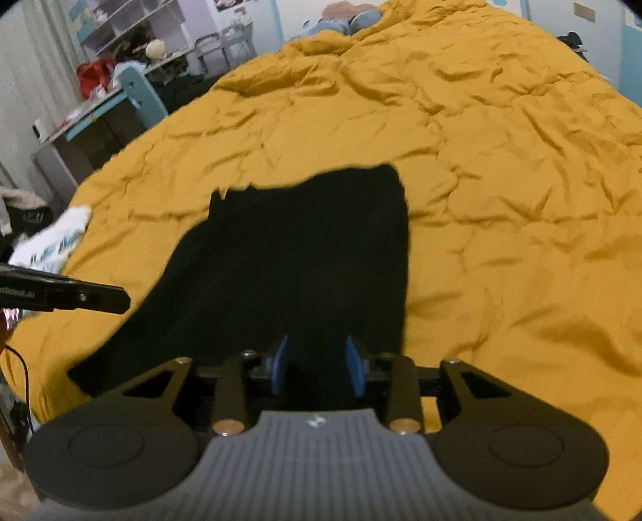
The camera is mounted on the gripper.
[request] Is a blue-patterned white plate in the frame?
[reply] No
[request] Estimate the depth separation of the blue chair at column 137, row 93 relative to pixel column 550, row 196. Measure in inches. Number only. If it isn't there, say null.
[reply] 29.7
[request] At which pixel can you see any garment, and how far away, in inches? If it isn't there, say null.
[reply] column 301, row 249, 11.4 inches
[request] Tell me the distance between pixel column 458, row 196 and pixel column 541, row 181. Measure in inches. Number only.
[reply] 5.1
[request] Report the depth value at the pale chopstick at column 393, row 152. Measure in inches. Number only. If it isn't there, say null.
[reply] null
